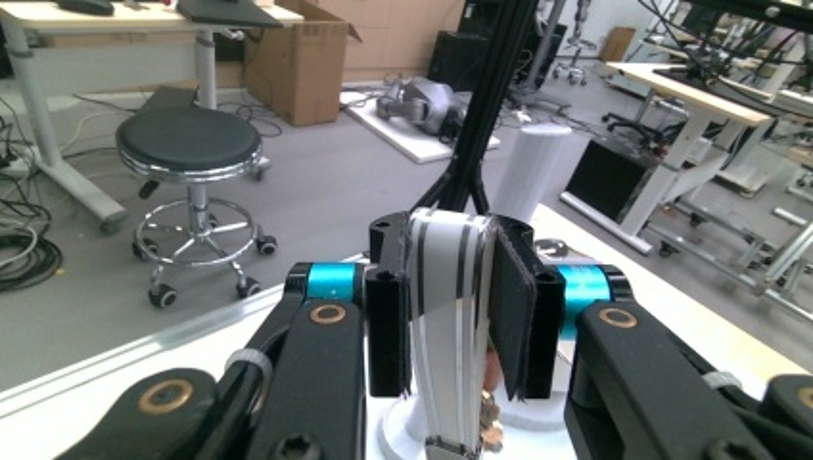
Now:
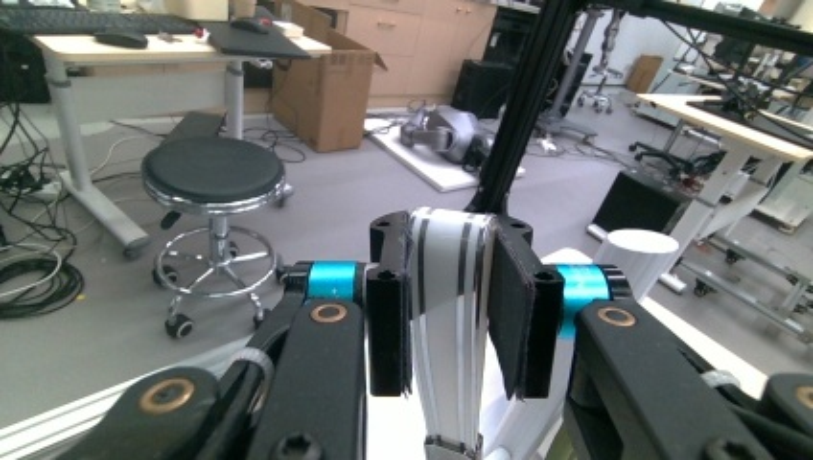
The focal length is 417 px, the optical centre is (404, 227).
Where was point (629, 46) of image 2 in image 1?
[604, 18]
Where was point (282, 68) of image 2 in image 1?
[254, 39]
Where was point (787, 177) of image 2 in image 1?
[748, 144]
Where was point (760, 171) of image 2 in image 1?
[721, 137]
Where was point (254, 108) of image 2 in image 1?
[227, 82]
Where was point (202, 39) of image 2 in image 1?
[170, 7]
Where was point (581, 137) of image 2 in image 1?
[556, 108]
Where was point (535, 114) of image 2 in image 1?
[507, 81]
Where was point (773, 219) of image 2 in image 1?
[735, 184]
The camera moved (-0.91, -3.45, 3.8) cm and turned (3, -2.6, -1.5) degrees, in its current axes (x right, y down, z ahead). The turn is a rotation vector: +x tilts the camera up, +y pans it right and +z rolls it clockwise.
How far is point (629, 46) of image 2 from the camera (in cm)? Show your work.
Match in image 1: (604, 18)
Lens distortion: small
With the camera's turn undone = (604, 18) rotated by (-3, 2.6, 1.5) degrees = (628, 46)
Shift in x = 628 - 629 = -1 px, too small to triangulate
Depth ≈ 444.3 cm
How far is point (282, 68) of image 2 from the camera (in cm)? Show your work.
Match in image 1: (254, 39)
Lens distortion: small
With the camera's turn undone = (254, 39) rotated by (-3, 2.6, 1.5) degrees = (283, 64)
Shift in y = 64 - 68 = -4 px, too small to triangulate
Depth ≈ 216.9 cm
